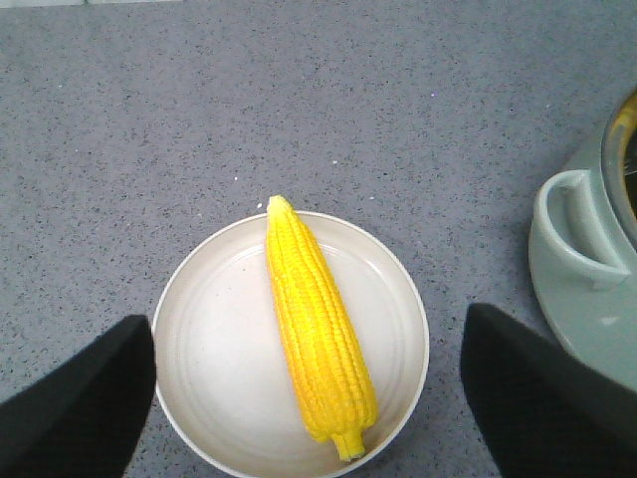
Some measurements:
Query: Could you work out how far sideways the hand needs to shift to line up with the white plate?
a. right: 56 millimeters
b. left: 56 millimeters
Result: b
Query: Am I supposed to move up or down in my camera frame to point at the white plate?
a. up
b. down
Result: b
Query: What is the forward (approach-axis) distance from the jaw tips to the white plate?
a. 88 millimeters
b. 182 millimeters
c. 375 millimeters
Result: b
